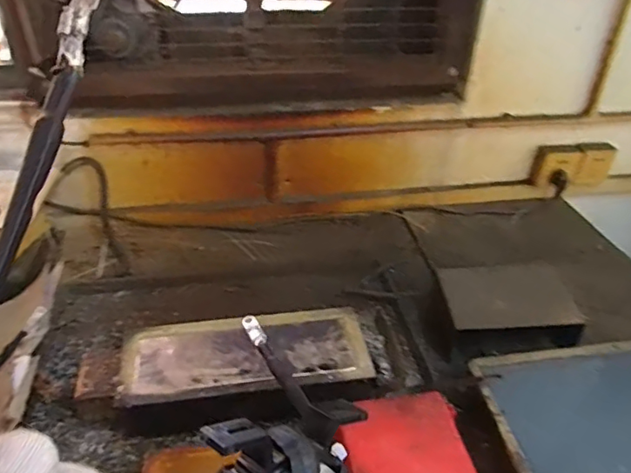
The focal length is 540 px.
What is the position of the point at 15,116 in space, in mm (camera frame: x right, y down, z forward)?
(-585, -232, 1052)

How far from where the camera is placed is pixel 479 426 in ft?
2.659

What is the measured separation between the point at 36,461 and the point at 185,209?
1.081m

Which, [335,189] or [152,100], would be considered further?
[335,189]

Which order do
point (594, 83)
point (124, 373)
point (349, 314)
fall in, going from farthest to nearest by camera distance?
point (594, 83)
point (349, 314)
point (124, 373)

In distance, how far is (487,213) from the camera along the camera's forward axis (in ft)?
4.388

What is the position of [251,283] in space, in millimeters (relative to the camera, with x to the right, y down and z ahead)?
(-122, 90, 1026)

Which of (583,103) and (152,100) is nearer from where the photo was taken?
(152,100)

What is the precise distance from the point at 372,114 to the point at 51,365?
794 mm

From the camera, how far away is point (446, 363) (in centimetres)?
88.3

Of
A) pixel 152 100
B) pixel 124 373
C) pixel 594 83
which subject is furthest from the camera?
pixel 594 83

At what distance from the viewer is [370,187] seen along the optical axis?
1.267 meters

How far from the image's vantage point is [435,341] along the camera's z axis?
2.986ft

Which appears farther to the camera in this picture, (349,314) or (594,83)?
(594,83)

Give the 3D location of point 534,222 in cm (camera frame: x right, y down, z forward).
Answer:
(52.2, -3.3, 129.1)

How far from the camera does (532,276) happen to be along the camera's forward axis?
93.0 centimetres

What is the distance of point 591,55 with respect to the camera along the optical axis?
117.1 cm

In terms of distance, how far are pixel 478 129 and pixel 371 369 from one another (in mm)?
727

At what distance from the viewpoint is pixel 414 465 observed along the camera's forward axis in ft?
1.934

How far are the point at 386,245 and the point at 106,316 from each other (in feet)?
1.861

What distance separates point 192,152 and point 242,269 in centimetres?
29.8

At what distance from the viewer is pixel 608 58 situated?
1.177 meters

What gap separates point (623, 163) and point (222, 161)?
3.238 feet
